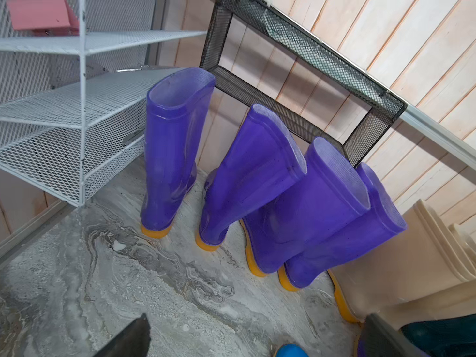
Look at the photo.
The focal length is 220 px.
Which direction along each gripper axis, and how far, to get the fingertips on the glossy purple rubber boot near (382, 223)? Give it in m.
0.185 m to the right / 0.085 m down / 0.208 m forward
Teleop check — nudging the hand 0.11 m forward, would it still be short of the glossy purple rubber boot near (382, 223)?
yes
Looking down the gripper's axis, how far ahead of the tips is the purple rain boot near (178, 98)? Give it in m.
0.224 m
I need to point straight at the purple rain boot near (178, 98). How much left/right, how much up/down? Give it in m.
0.094 m to the left / 0.071 m up
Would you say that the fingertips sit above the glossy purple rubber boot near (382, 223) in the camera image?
no
